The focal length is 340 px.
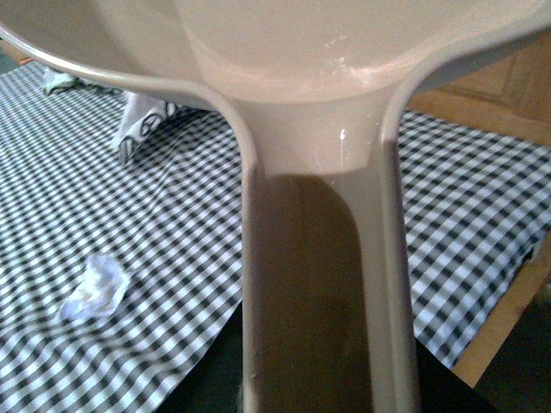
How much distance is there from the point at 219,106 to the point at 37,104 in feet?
3.281

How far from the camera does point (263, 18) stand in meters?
0.152

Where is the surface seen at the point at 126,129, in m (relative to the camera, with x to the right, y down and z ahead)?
(-0.259, -0.143, 0.598)

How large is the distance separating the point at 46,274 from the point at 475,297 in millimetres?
513

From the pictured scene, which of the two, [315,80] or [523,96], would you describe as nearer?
[315,80]

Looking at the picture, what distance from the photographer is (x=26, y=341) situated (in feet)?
1.260

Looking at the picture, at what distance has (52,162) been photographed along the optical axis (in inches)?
25.86

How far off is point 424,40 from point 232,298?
31.7 centimetres

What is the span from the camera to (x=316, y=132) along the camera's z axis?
0.101 metres

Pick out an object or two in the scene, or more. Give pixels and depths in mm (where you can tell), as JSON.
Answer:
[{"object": "black-and-white checked sheet", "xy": [173, 216], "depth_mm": 487}, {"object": "trash", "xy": [93, 288], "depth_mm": 415}, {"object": "beige dustpan", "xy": [310, 259]}]

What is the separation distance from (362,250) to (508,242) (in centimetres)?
36.3

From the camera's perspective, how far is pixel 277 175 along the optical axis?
0.290 ft

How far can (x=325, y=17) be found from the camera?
14.5 cm

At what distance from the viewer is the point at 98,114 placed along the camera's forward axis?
2.504 ft

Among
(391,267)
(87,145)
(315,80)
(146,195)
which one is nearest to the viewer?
(391,267)

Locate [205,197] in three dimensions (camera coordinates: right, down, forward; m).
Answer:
(-0.102, -0.020, 0.503)

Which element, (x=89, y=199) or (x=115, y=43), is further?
(x=89, y=199)

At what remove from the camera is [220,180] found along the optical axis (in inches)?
20.64
